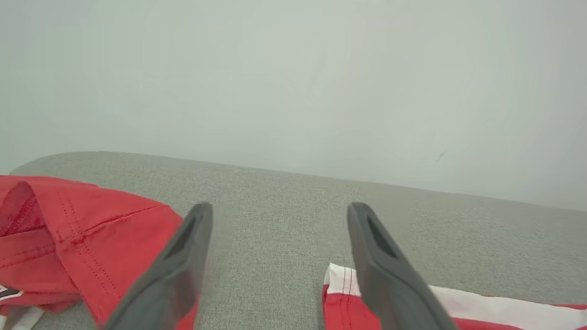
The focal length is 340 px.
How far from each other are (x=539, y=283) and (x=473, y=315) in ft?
0.400

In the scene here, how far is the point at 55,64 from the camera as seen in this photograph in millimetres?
541

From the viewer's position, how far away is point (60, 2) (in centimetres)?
50.4

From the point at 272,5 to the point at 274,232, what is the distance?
371 mm

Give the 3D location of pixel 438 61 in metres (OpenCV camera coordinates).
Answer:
(0.236, -0.170, 0.580)

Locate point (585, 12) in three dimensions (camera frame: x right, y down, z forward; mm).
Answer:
(467, -245, 560)

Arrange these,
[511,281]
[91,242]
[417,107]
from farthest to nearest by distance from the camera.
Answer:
[417,107]
[511,281]
[91,242]

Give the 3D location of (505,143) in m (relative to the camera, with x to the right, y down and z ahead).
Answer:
(0.392, -0.039, 0.655)

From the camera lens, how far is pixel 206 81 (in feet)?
1.864

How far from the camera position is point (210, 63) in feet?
1.828

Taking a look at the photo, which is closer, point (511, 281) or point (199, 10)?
point (511, 281)

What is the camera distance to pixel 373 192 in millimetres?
438

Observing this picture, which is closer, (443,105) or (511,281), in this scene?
(511,281)

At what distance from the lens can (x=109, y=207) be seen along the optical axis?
0.731ft

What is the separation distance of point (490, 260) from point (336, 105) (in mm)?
346

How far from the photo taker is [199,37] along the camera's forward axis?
0.540 metres

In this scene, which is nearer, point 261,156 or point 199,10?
point 199,10

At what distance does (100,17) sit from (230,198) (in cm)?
38.5

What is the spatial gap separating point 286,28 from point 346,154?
0.805ft

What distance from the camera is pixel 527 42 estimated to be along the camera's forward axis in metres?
0.576

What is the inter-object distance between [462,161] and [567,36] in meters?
0.259

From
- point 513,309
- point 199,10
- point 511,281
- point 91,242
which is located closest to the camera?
point 91,242

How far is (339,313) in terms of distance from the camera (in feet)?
0.777
